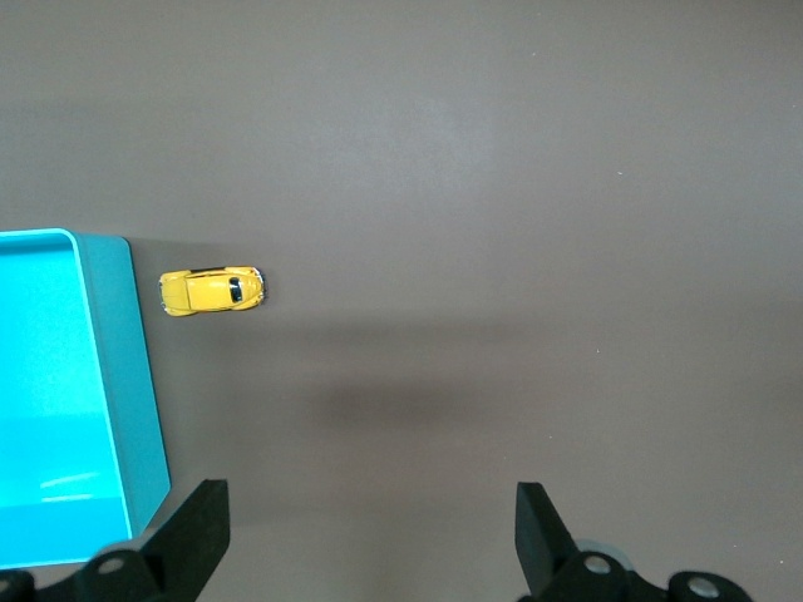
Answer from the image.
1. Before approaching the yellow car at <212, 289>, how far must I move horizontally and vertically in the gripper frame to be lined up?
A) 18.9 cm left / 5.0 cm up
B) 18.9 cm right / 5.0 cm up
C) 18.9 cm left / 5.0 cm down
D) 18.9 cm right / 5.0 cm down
A) 18.9 cm left / 5.0 cm up
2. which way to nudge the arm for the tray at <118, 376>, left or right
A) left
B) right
A) left
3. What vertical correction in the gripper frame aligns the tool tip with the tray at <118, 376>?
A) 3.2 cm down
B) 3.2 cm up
A) 3.2 cm down
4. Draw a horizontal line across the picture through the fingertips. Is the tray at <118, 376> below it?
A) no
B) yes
A) no
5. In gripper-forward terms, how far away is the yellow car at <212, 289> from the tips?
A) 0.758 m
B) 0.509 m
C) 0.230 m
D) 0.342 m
D) 0.342 m
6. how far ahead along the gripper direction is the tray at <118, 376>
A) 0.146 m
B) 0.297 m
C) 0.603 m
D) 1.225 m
B) 0.297 m
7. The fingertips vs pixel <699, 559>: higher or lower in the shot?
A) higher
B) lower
A) higher
